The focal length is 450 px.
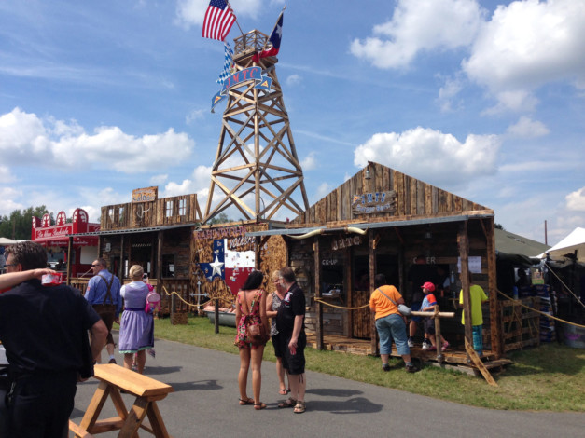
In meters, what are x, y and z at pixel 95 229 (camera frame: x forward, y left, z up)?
(25.17, 10.93, -0.60)

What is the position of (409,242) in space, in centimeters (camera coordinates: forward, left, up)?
(1091, -281, -57)

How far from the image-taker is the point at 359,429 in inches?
210

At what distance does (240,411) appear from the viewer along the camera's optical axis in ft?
19.3

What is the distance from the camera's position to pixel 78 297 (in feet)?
10.5

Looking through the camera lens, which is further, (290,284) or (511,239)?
(511,239)

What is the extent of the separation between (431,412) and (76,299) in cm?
487

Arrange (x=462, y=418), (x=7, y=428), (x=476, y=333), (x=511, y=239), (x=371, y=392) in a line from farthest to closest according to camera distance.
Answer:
(x=511, y=239), (x=476, y=333), (x=371, y=392), (x=462, y=418), (x=7, y=428)

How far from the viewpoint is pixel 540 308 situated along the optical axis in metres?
12.0

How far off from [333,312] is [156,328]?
5.50 metres

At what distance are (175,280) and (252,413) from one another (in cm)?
1108

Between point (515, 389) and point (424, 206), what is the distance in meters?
4.08

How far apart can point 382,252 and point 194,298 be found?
8.59 meters

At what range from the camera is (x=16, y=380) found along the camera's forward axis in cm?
293

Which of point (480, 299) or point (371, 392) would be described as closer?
point (371, 392)

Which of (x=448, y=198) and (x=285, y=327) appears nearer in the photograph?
(x=285, y=327)

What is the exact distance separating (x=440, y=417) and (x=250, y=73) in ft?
52.7

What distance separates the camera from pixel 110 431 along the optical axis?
4.77 meters

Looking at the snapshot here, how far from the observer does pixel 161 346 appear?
35.3 ft

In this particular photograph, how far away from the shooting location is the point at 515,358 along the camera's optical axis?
9406 millimetres

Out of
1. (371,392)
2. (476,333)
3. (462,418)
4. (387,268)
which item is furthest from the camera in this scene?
(387,268)

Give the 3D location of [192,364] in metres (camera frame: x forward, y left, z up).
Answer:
(8.75, 1.93, -2.82)

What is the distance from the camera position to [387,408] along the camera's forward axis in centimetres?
617
